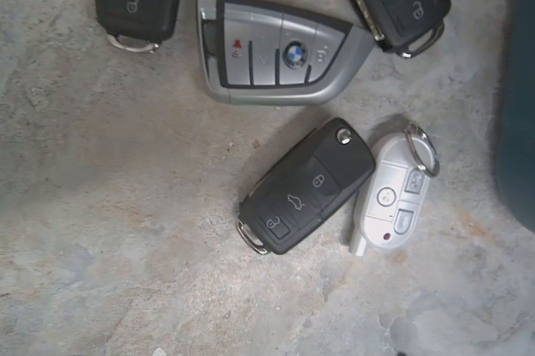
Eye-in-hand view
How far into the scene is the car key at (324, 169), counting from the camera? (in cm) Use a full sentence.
The range from the camera to the car key at (324, 169) is 15.0 cm.
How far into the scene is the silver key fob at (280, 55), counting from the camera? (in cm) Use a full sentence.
The range from the camera to the silver key fob at (280, 55) is 14.3 cm.
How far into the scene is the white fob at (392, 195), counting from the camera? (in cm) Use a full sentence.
The range from the camera to the white fob at (392, 195) is 16.0 cm.
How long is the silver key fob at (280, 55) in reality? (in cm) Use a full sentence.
The estimate for the length of the silver key fob at (280, 55) is 6.8 cm.
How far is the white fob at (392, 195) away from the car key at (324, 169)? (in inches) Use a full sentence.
The car key at (324, 169) lies at a distance from the white fob at (392, 195) of about 1.5 in.
